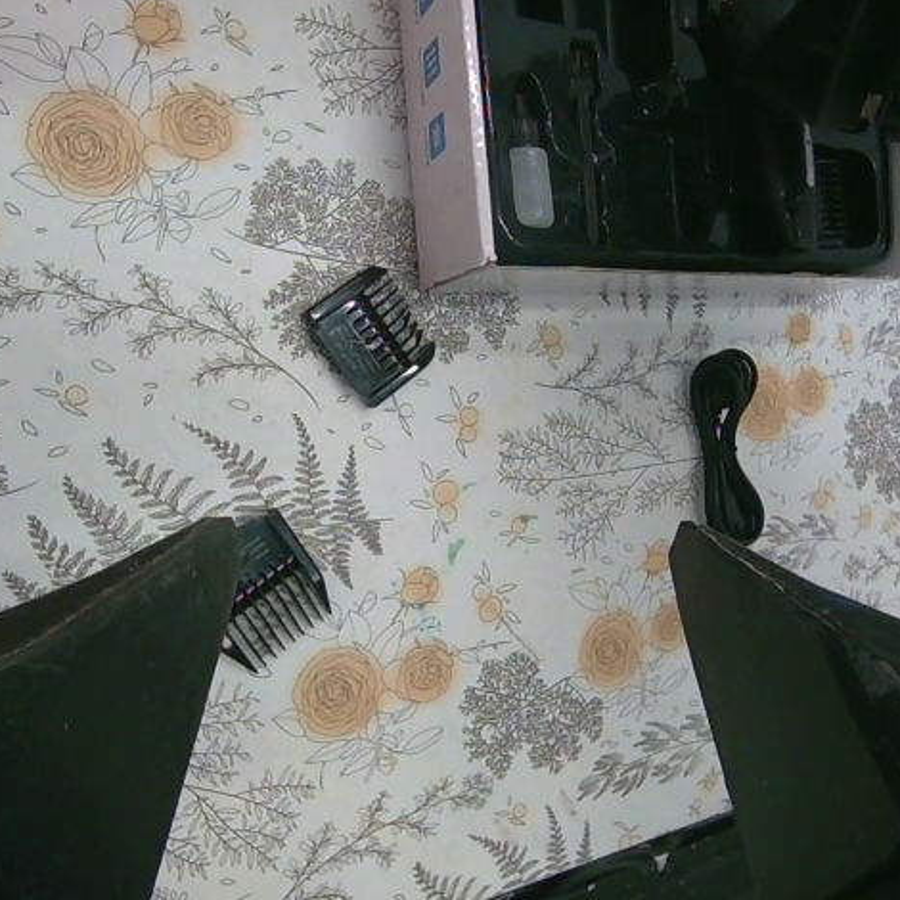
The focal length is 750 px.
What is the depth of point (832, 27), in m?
0.297
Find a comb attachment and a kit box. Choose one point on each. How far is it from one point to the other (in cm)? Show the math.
Comb attachment: pixel (368, 334), depth ≈ 31.5 cm
Kit box: pixel (449, 173), depth ≈ 29.8 cm
Gap in the image plane ≈ 7.0 cm
Depth gap = 31.5 − 29.8 = 1.7 cm
Total distance = √(gap in the image plane² + depth gap²) = √(7.0² + 1.7²) = 7.2 cm
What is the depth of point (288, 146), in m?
0.309
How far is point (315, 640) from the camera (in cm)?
31.6
